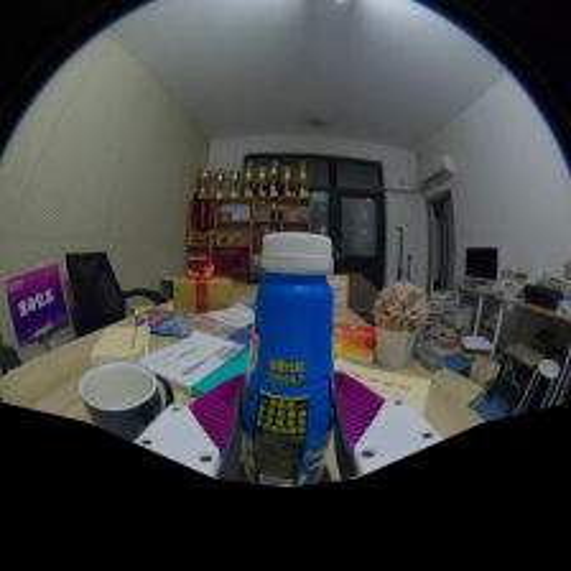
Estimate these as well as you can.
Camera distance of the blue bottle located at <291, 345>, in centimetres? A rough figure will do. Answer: 9 centimetres.
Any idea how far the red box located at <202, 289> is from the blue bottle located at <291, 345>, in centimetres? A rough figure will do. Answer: 75 centimetres.
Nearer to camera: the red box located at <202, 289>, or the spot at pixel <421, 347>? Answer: The red box located at <202, 289>.
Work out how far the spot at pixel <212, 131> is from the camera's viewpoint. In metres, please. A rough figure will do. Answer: 2.87 metres.
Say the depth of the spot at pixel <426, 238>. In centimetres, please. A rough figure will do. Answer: 345 centimetres.
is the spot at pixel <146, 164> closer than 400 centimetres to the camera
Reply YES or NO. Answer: YES.
